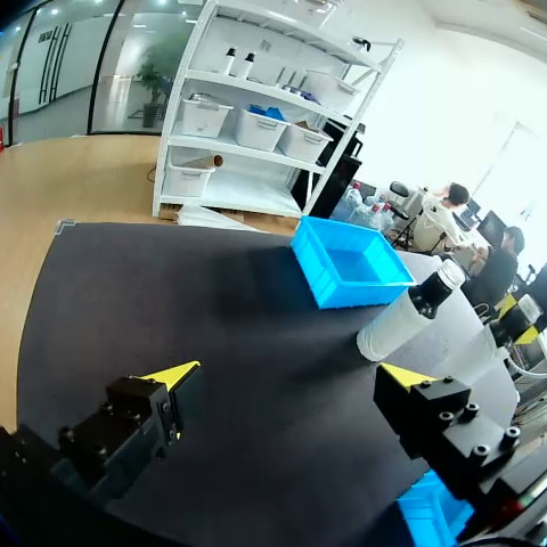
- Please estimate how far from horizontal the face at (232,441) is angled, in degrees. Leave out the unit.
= 0
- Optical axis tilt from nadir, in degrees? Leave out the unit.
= 48
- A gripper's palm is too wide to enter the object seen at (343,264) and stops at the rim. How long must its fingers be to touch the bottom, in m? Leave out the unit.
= 0.067
